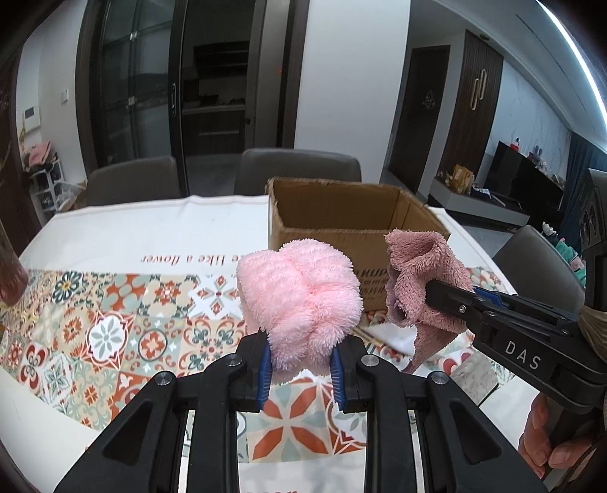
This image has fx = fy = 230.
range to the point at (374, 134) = 123.6 centimetres
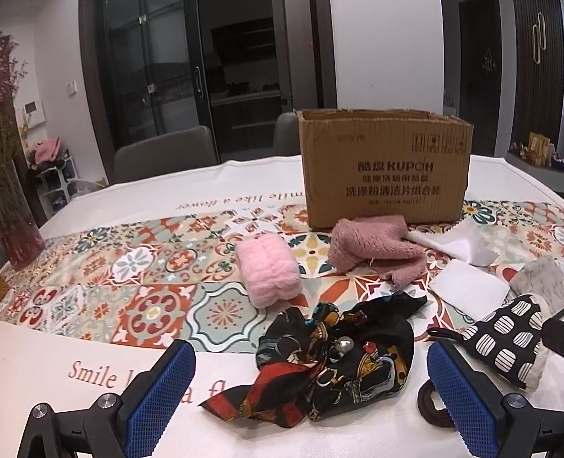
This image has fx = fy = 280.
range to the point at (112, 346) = 25.4 centimetres
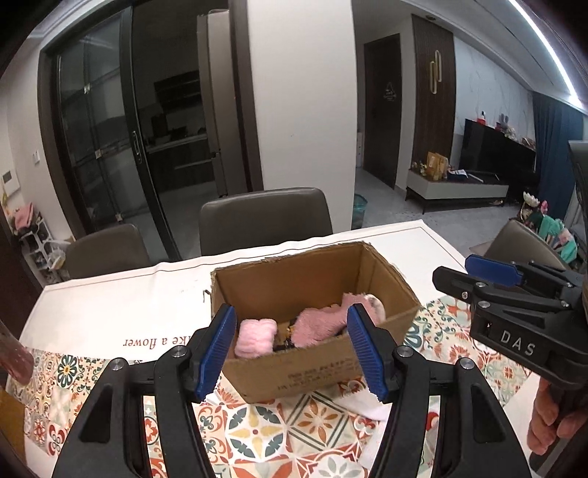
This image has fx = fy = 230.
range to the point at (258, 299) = 34.5 centimetres
